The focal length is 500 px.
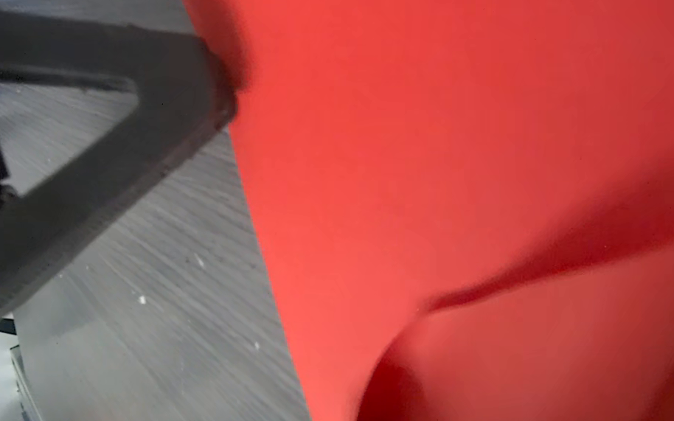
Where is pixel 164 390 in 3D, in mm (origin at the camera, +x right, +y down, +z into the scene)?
(-64, 62, 191)

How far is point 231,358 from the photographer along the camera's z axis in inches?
5.53

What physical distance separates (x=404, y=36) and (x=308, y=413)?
83mm

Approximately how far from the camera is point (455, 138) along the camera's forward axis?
6.4 centimetres

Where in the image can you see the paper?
[516, 37]

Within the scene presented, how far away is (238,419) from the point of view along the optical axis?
0.476 ft

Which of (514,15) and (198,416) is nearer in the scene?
(514,15)

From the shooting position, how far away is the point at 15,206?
9.0 cm

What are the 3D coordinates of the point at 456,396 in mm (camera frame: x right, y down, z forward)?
(18, 26, 75)

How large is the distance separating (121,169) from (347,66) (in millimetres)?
46

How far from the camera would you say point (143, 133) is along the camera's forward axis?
0.299 feet

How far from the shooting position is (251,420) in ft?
0.46

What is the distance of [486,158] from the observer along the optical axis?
6.1 centimetres

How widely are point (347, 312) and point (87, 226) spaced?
5.2 centimetres

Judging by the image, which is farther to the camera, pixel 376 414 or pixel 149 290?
pixel 149 290

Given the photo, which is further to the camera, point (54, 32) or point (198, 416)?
point (198, 416)

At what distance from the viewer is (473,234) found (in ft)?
0.22
